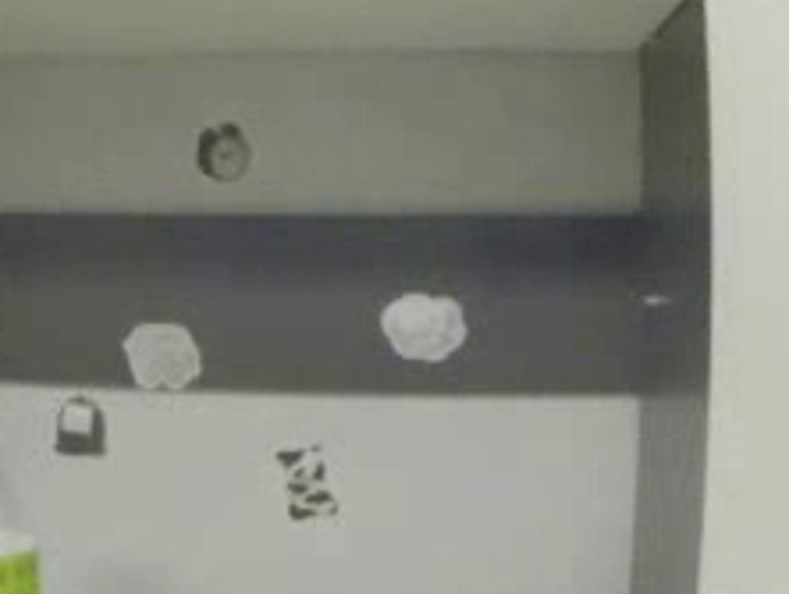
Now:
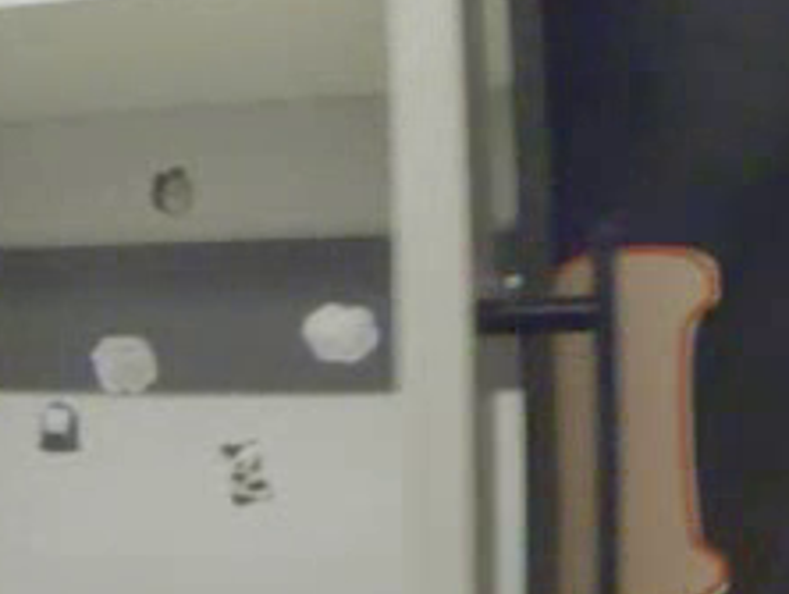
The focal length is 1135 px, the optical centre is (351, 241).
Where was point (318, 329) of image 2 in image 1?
[398, 319]
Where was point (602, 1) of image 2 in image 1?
out of view
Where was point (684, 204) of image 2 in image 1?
out of view
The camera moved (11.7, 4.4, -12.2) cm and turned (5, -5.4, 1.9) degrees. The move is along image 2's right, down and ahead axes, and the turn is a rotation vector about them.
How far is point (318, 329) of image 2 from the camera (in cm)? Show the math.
Same point in image 1: (398, 319)
Lens distortion: too large to triangulate
Depth ≈ 80.3 cm
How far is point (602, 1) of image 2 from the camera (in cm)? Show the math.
Same point in image 1: out of view, so can't triangulate
Depth ≈ 85.9 cm
